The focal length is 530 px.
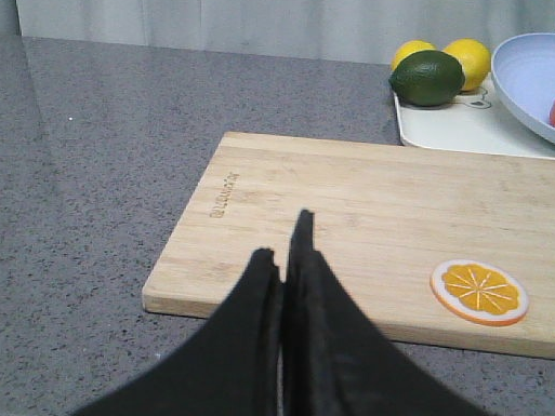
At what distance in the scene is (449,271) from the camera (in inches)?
13.80

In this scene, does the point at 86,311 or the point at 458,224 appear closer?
the point at 86,311

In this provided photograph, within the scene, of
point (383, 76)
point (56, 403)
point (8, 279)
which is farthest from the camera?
point (383, 76)

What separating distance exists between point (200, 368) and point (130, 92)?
631mm

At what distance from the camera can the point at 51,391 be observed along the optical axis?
0.291m

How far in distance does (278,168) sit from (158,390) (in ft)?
1.334

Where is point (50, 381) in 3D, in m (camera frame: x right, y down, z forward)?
(-0.120, 0.092, 0.296)

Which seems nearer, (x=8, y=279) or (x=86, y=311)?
(x=86, y=311)

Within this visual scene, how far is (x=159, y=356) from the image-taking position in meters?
0.311

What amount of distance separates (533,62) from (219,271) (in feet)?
1.629

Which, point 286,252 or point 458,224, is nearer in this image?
point 286,252

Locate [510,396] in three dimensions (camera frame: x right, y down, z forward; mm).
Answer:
(126, 101, 295)

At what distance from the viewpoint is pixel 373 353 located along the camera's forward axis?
0.261ft

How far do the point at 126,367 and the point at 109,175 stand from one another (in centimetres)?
22.4

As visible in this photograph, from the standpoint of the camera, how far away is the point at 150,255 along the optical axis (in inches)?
15.27

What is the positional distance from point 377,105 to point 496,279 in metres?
0.350

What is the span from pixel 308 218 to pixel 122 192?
0.346 meters

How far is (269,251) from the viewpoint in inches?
4.81

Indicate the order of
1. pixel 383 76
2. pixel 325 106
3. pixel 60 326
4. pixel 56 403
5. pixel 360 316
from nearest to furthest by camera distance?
pixel 360 316
pixel 56 403
pixel 60 326
pixel 325 106
pixel 383 76

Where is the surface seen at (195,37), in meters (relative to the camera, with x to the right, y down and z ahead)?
(-0.127, -0.265, 0.810)

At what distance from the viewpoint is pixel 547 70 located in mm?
624

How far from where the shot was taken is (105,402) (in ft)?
0.208

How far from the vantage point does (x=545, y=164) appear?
0.489 m
